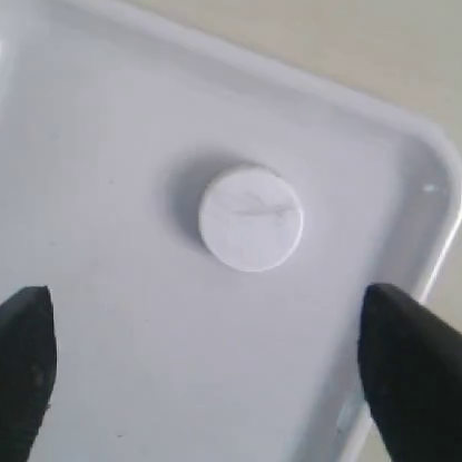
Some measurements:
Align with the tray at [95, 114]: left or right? left
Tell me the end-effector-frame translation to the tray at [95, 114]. 42 mm to the left, 21 mm up, 108 mm forward
